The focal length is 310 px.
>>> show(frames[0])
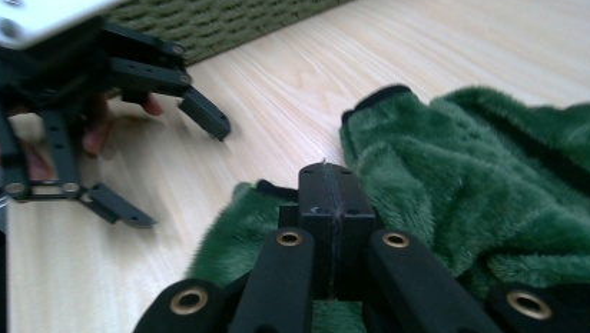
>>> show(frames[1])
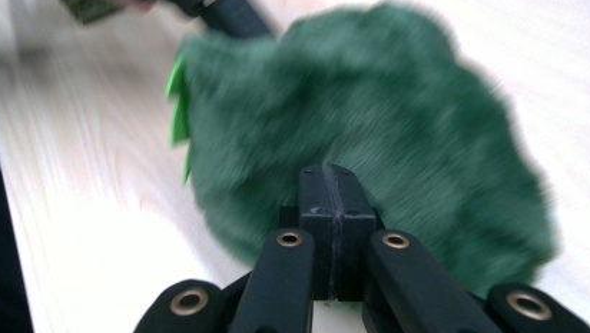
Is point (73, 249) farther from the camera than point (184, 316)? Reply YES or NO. YES
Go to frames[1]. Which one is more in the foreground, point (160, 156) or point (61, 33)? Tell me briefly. Of point (160, 156) and point (61, 33), the shallower in depth is point (160, 156).
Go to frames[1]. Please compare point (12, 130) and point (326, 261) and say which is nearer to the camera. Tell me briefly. Between point (12, 130) and point (326, 261), the one more in the foreground is point (326, 261).
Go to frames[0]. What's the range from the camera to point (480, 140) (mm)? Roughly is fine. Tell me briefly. Along the camera's viewing axis, point (480, 140) is 172 mm out.
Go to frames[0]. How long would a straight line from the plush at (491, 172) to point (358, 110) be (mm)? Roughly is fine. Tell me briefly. Going straight from the plush at (491, 172) to point (358, 110) covers 87 mm.
